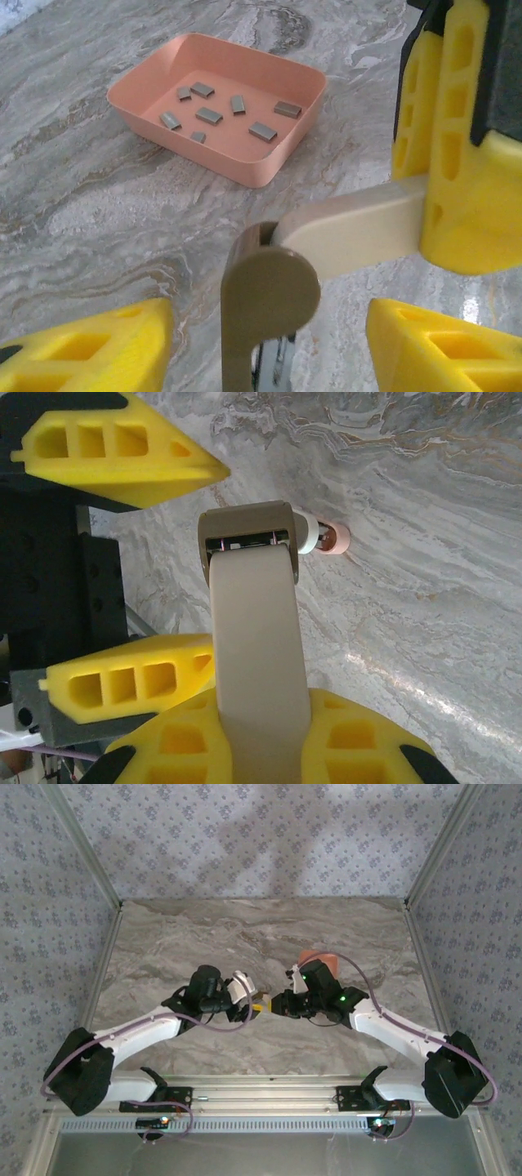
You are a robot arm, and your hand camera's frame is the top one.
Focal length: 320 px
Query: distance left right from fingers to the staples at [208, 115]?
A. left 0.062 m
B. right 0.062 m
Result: A
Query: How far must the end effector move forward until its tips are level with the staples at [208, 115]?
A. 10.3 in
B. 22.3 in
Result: A
